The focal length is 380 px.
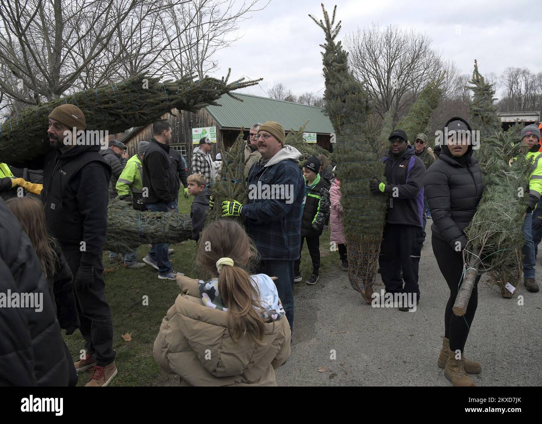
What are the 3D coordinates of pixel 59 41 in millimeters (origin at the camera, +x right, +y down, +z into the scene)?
(-3451, -2778, 6195)

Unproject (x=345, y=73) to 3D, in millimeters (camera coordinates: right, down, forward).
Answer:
(890, -1668, 4570)

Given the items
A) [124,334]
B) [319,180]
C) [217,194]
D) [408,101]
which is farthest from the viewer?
[408,101]

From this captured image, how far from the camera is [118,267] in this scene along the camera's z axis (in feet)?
21.2

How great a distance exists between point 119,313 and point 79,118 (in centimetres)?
259

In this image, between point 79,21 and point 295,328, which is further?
point 79,21

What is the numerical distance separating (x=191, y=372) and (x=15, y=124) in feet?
10.7

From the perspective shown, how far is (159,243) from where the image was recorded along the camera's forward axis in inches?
202

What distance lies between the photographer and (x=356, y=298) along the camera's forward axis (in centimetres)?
525

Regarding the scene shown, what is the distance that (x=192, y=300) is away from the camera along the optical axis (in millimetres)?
1823

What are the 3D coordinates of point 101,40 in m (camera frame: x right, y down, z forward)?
(-2.80, -2.84, 6.28)

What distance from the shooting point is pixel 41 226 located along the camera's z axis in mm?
2453

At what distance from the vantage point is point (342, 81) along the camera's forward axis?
14.8 ft

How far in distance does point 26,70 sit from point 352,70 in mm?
5185

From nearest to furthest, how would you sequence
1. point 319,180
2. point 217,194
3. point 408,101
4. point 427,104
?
point 217,194, point 319,180, point 427,104, point 408,101

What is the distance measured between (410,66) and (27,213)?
27286 millimetres

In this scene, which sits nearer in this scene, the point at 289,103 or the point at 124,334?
the point at 124,334

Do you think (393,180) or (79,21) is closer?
(393,180)

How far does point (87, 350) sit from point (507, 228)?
3739 millimetres

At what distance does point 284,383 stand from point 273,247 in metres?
1.19

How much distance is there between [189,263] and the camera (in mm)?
6719

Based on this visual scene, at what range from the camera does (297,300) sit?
523 centimetres

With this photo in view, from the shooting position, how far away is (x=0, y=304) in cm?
89
